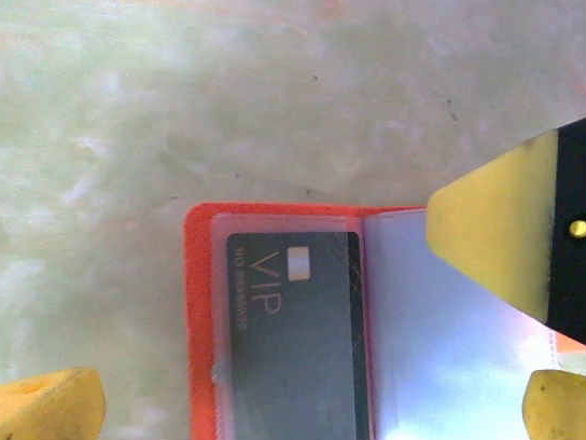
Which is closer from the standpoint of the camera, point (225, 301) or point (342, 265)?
point (225, 301)

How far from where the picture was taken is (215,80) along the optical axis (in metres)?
0.16

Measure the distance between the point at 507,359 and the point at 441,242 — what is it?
4.5cm

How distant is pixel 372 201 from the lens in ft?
0.58

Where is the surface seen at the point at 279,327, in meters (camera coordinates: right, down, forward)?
(-0.004, 0.035, 0.136)

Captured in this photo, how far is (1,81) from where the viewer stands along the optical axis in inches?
5.74

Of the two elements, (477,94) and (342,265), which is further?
(477,94)

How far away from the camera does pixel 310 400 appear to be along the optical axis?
0.457ft

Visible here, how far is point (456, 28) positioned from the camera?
0.20m

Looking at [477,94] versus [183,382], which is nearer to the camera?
[183,382]

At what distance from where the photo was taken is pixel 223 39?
16.7 cm

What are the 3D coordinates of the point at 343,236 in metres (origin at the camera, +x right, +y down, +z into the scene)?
(0.019, 0.006, 0.155)

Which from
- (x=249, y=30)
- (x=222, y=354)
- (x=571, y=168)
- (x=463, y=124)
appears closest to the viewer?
(x=571, y=168)

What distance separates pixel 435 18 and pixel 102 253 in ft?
0.57

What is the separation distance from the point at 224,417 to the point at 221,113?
107 mm

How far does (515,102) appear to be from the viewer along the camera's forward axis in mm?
200

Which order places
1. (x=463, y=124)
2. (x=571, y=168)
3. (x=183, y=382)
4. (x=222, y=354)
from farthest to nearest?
(x=463, y=124), (x=183, y=382), (x=222, y=354), (x=571, y=168)

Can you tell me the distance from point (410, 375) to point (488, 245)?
7.4cm

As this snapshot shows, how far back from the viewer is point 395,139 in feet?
0.59

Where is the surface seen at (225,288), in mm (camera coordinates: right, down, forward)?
(-20, 21, 129)

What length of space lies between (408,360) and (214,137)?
10.7 cm

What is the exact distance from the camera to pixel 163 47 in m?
0.16

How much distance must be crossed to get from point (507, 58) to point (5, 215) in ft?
0.72
